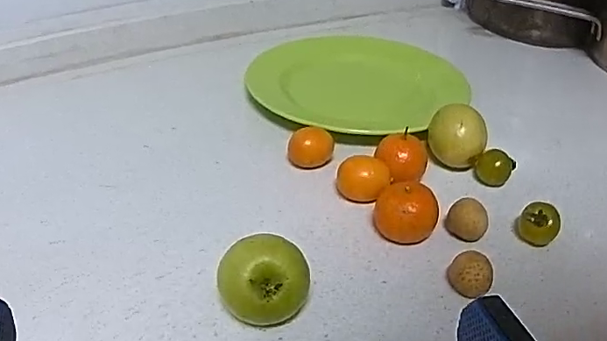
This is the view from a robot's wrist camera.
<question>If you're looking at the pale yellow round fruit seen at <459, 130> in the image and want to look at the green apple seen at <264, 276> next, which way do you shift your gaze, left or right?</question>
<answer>left</answer>
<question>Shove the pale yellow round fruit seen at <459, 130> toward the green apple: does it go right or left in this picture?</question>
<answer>left</answer>
